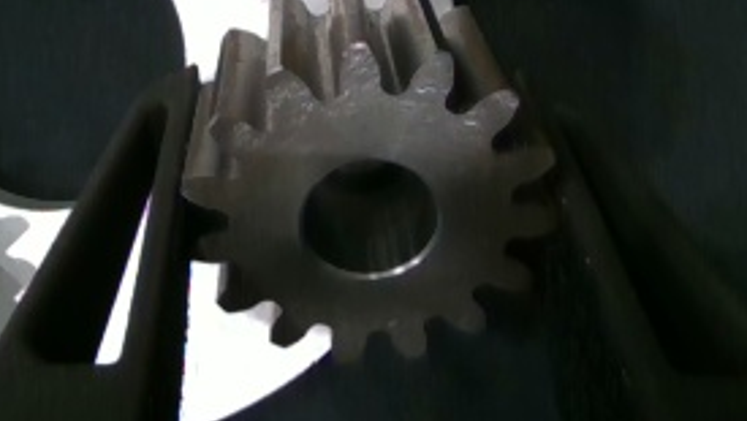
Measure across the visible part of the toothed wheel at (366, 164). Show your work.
Physical span ≈ 3.7 cm
Endpoints: (206, 236), (517, 98)
Apparent span = √((517 - 206)² + (236 - 98)²) = 340 px
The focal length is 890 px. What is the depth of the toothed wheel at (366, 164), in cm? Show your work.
Depth = focal length · physical span / apparent span = 890 · 3.7 / 340 = 9.7 cm
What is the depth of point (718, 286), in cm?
8.6
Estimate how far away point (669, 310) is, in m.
0.088
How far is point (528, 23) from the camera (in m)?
0.145
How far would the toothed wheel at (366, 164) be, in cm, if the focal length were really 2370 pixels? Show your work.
Depth = focal length · physical span / apparent span = 2370 · 3.7 / 340 = 25.8 cm
